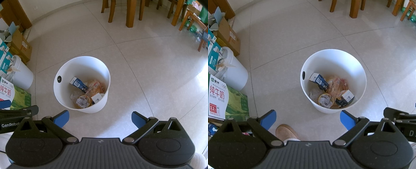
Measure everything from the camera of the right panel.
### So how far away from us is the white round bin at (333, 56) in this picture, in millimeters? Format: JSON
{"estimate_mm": 421}

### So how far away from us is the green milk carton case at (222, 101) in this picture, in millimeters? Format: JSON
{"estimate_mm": 367}

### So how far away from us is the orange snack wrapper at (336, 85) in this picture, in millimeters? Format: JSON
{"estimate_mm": 525}

